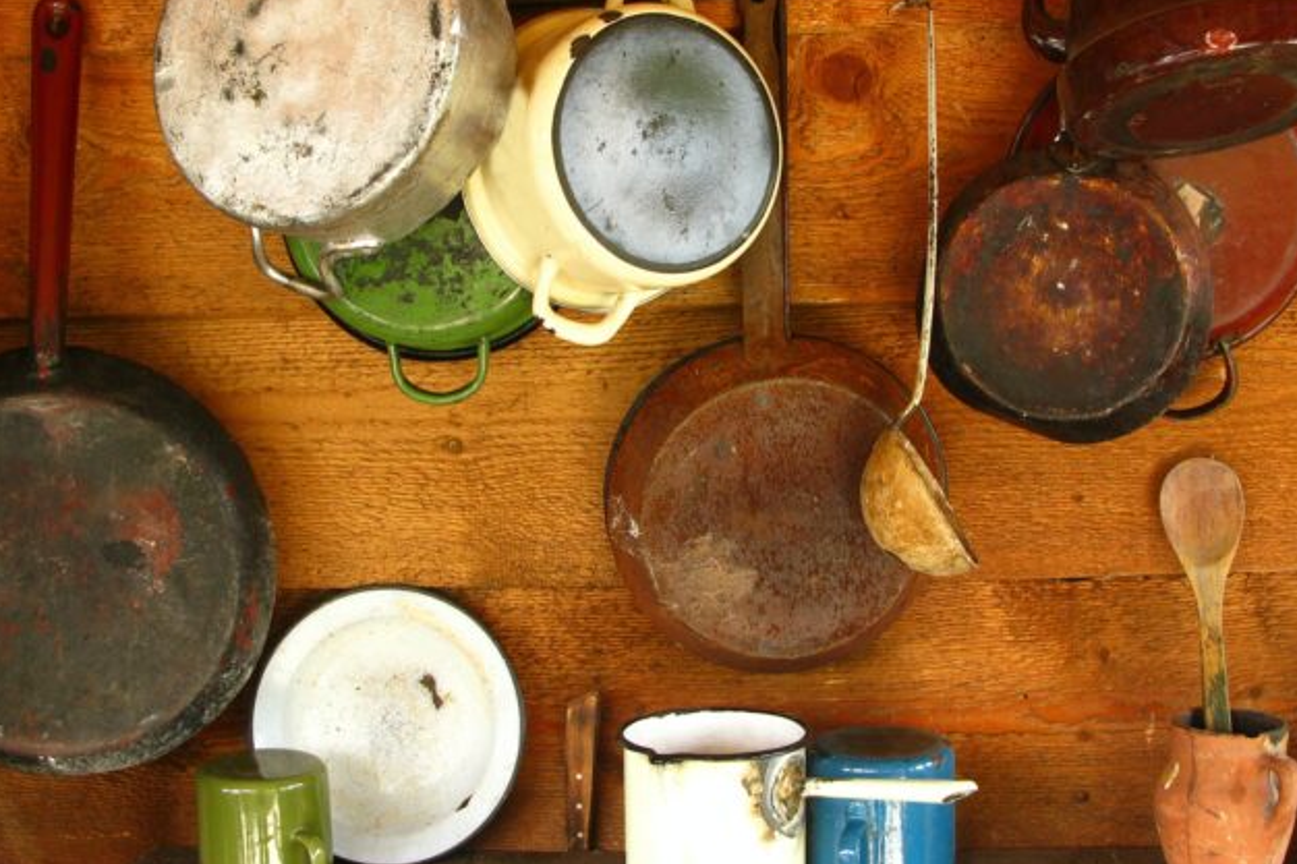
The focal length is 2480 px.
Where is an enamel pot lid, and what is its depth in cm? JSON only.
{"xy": [1235, 214], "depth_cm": 163.9}
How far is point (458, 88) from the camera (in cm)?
146.6
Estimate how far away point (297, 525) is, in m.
1.70
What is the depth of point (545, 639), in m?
1.70
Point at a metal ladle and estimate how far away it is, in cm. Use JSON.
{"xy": [894, 454], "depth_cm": 156.4}
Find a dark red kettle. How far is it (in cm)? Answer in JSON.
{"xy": [1188, 17], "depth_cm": 148.0}
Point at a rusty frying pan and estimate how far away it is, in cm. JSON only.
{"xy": [761, 469], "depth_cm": 164.1}
